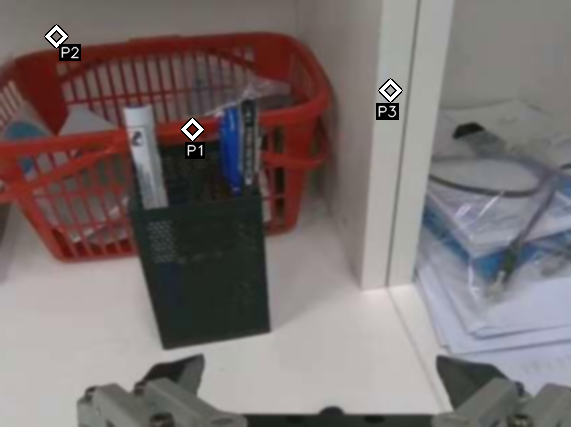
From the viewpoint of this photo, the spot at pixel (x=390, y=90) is 29 centimetres away.
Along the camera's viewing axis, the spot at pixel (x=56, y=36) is 47 centimetres out.
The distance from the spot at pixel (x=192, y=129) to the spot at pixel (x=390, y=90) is 13 centimetres.
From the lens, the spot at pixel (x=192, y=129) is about 34 centimetres away.
